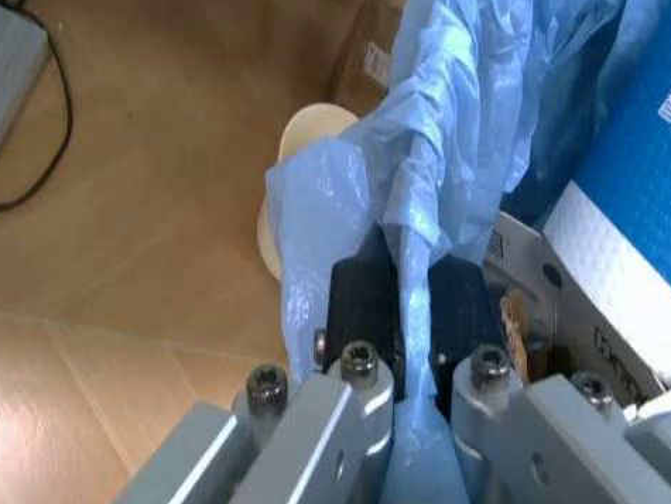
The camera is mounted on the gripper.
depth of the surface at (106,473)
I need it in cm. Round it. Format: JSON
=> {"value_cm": 78}
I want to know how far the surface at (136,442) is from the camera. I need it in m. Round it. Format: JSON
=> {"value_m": 0.81}
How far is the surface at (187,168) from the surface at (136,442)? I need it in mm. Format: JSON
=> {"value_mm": 414}
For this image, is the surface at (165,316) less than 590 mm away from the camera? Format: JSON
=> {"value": false}
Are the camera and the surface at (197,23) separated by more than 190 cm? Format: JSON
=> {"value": false}
